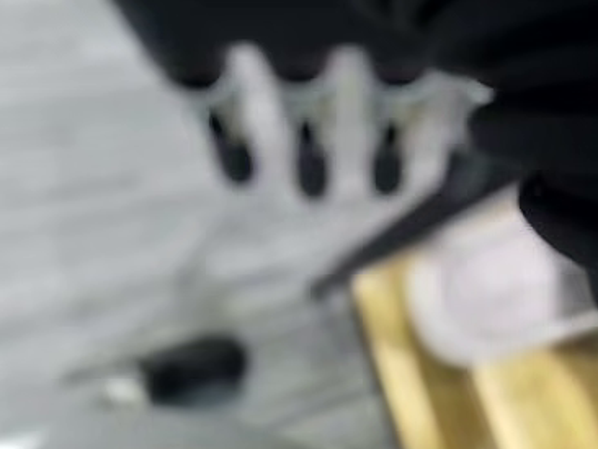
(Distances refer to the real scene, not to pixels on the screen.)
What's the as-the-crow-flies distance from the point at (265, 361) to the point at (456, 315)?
About 30.8 cm.
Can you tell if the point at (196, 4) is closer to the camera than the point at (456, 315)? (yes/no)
Yes.
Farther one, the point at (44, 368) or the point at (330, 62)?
The point at (44, 368).
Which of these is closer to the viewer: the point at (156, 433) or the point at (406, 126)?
The point at (406, 126).
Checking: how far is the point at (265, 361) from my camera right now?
About 55.5 cm.
